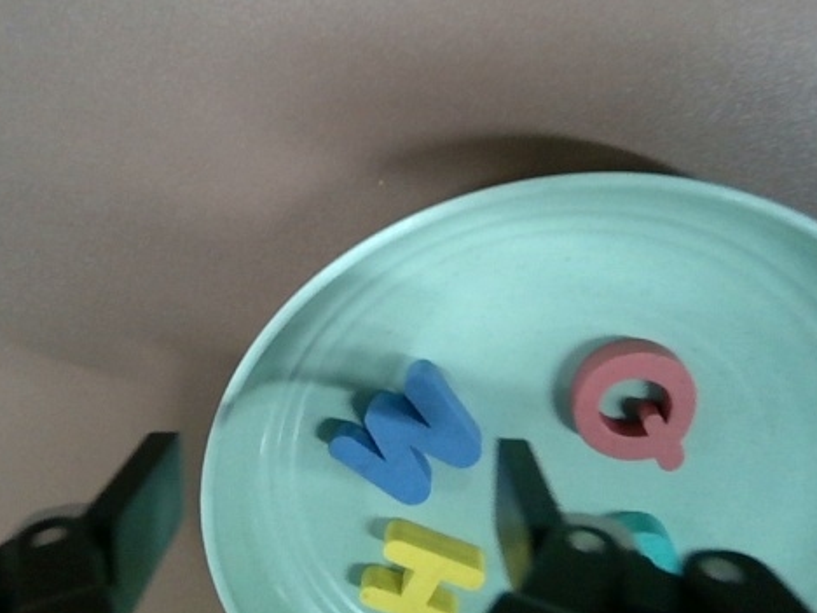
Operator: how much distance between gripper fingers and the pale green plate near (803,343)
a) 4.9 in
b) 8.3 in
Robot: a
